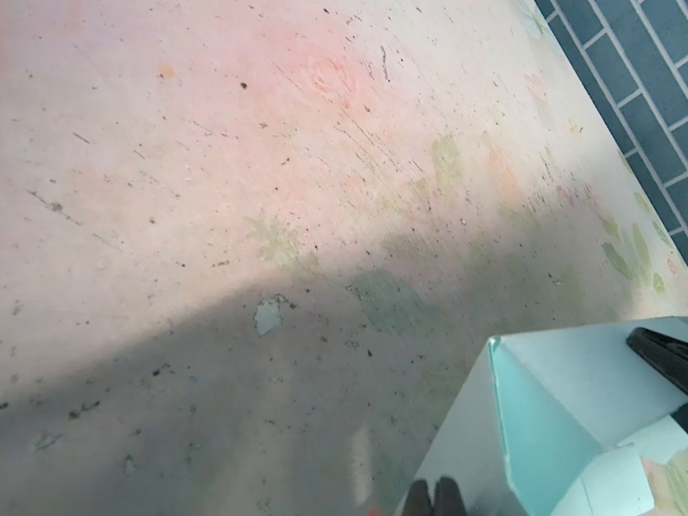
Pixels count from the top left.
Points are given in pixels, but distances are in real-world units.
* **direct distance point (652, 280)–point (306, 139):** 412 mm
* **direct distance point (23, 322)–point (653, 57):** 680 mm
* **direct distance point (478, 334)–point (215, 152):** 161 mm
* **point (653, 57) distance from viewpoint:** 515 mm
* **depth reading for point (306, 139):** 230 mm
* **which nearer point (215, 152) or point (23, 322):** point (23, 322)
* **point (478, 334) depth:** 244 mm
